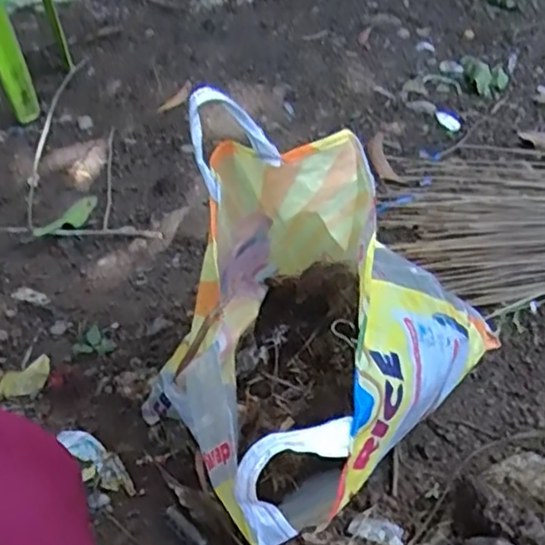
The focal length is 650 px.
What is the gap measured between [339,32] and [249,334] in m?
0.858

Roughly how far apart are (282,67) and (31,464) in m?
1.111

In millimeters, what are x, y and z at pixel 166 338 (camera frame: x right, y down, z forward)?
(-135, 84, 821)

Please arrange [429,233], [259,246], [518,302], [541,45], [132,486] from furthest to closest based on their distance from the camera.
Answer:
[541,45]
[429,233]
[518,302]
[259,246]
[132,486]

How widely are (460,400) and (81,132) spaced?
31.87 inches

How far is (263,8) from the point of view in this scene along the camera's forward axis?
1.454 m

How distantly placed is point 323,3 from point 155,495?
3.852 feet

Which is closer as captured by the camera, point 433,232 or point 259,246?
point 259,246

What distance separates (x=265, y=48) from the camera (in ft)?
4.363

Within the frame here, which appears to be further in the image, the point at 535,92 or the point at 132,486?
the point at 535,92

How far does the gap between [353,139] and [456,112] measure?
63.4 cm

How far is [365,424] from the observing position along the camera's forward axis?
485 mm

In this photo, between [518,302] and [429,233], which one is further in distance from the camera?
[429,233]

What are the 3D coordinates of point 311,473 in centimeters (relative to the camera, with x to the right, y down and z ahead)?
(3.8, 19.4, 62.9)

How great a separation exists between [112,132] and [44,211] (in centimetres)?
20.5

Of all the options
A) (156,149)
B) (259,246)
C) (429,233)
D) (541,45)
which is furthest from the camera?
(541,45)

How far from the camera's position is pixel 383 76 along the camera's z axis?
4.038 feet

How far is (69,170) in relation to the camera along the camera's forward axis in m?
1.106

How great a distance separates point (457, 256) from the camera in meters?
0.873

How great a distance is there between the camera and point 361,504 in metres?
0.657

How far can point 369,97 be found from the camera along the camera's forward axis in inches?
46.66

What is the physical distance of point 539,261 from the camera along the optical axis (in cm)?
85.7

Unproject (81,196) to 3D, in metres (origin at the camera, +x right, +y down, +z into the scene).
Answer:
(-0.307, -0.123, 1.043)
